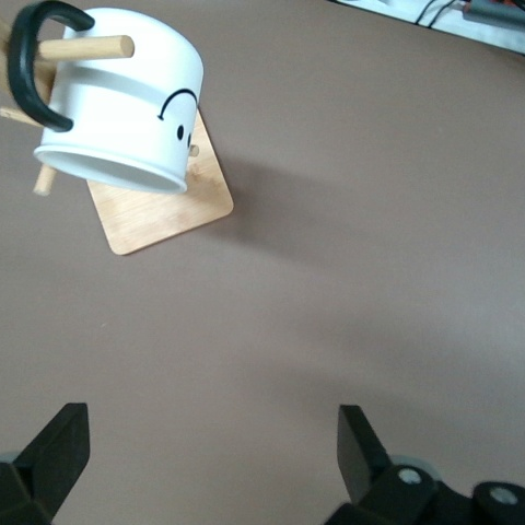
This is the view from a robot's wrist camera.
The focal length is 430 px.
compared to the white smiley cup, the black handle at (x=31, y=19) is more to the left in this shot.
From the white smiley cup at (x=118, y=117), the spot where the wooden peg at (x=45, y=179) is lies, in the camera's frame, 69 millimeters to the left, 21 millimeters down and 63 millimeters forward.
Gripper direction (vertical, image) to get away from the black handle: down.
